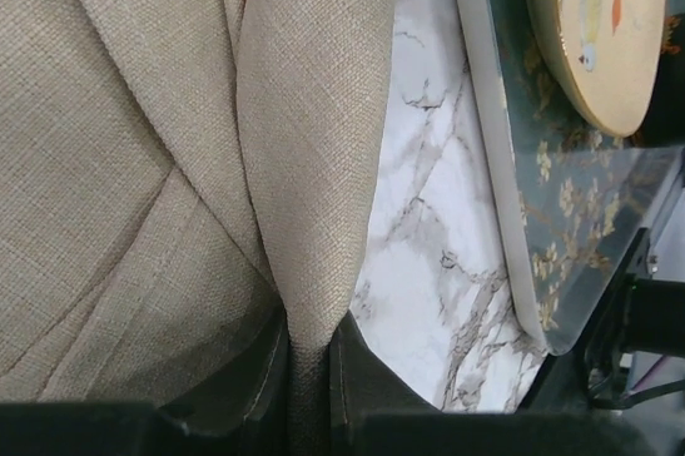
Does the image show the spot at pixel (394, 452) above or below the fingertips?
Below.
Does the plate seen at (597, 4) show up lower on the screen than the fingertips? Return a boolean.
False.
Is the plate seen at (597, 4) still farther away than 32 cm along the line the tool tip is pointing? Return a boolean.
False
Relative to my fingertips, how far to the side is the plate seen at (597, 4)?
Right: 16.7 cm.
